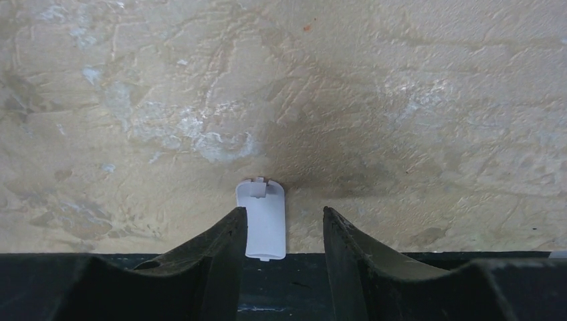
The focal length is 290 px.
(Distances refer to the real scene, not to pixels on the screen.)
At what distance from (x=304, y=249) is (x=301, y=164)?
2.53 inches

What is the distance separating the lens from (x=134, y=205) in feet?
0.591

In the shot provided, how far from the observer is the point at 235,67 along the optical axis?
130 mm

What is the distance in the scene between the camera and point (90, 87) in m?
0.141

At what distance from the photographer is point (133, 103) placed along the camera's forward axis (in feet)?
0.472

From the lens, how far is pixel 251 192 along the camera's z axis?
6.36 inches

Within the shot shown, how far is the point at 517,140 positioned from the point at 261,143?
0.123m

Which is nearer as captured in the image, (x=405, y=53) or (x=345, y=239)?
(x=345, y=239)

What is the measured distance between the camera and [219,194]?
0.555 feet

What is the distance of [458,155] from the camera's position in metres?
0.143

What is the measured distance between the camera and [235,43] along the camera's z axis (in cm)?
12.5

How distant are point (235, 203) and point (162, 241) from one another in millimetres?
65

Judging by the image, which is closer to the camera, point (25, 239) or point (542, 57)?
point (542, 57)

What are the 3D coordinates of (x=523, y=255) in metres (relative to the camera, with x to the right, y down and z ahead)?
(0.142, 0.055, 0.174)

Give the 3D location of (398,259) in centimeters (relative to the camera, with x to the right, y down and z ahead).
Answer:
(3.1, 2.7, 8.1)

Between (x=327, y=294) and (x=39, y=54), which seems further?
(x=327, y=294)

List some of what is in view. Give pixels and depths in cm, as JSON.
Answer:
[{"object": "small white battery-cover strip", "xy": [262, 223], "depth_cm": 17.3}]

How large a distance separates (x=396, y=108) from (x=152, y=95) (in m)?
0.116
